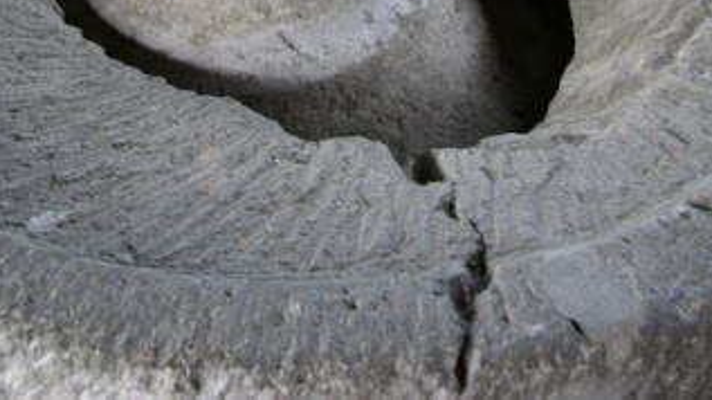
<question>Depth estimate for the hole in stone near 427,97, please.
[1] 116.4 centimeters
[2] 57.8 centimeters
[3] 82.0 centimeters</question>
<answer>[1]</answer>
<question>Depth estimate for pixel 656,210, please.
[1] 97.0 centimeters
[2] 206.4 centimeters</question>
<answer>[1]</answer>
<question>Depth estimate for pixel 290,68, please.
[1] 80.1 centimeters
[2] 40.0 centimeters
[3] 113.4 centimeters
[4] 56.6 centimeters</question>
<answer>[3]</answer>
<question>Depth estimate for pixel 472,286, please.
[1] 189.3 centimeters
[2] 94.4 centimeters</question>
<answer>[2]</answer>
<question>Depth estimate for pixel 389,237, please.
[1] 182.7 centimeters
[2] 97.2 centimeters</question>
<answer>[2]</answer>
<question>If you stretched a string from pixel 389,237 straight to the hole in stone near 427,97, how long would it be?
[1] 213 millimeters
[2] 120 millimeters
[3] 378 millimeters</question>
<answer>[1]</answer>
